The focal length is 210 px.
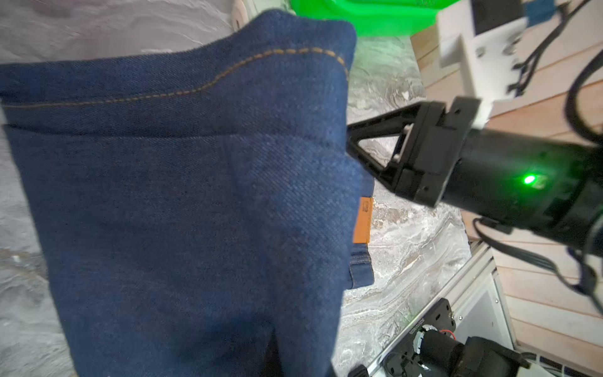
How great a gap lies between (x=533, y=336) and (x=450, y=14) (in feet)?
2.56

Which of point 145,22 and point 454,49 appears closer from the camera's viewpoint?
point 454,49

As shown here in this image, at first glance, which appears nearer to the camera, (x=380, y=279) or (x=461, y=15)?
(x=461, y=15)

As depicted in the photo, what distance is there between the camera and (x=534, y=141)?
0.13m

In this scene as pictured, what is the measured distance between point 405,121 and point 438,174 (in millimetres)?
53

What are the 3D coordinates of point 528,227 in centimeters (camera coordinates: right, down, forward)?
(13.6, 1.9, 12.3)

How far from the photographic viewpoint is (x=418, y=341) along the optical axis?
398mm

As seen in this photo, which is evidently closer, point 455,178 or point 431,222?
point 455,178

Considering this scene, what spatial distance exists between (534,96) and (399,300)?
1.450 ft

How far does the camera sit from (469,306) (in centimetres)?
48.9

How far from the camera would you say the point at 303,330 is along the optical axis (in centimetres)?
7.0

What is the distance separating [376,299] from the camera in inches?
14.75

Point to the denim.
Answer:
(183, 202)

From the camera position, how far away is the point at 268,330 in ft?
0.31

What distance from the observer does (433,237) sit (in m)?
0.45

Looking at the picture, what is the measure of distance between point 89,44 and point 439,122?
0.35 metres

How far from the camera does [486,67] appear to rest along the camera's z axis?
13.8cm

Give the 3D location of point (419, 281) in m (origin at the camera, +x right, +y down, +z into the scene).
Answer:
(0.248, 0.168, 0.425)
